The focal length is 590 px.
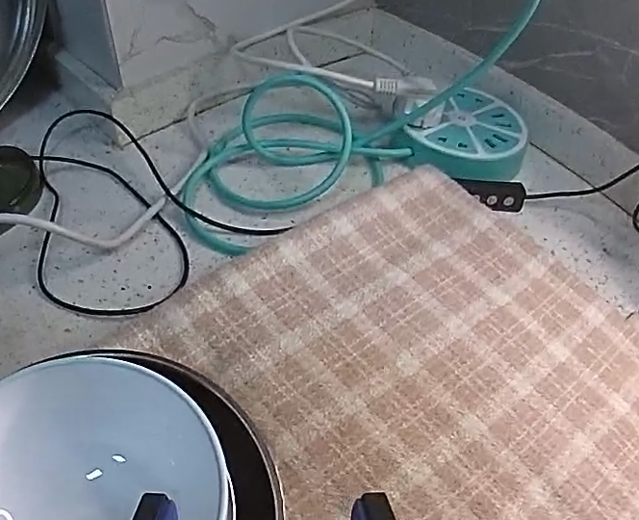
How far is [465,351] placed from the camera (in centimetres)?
31.5

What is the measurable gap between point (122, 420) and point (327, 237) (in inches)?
7.66

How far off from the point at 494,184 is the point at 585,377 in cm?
17.8

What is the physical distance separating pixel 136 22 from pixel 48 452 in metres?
0.369

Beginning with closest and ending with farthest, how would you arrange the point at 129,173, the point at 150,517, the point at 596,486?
1. the point at 150,517
2. the point at 596,486
3. the point at 129,173

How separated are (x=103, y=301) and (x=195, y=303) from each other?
0.088 m

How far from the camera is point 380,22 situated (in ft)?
1.968

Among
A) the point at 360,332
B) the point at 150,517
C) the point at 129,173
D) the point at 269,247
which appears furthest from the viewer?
the point at 129,173

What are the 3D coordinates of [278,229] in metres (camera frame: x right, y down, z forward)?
(-0.028, -0.021, 0.417)

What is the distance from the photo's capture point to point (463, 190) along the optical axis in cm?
40.8

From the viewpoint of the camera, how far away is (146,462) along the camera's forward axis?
194mm

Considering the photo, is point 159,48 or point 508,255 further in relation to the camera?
point 159,48

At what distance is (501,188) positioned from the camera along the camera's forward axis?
43.8cm

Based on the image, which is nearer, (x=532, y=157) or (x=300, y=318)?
(x=300, y=318)

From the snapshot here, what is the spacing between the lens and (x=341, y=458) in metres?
0.269

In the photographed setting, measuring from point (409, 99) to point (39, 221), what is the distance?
288mm

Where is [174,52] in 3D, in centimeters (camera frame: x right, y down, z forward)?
(-12.1, -18.5, 48.7)

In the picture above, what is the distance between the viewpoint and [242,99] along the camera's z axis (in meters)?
0.547

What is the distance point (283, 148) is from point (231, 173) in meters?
0.049

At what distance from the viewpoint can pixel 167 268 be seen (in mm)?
394

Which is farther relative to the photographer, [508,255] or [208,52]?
[208,52]

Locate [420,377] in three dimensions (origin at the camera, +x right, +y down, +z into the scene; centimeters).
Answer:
(5.3, 6.0, 30.3)

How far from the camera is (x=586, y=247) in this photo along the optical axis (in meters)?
0.428
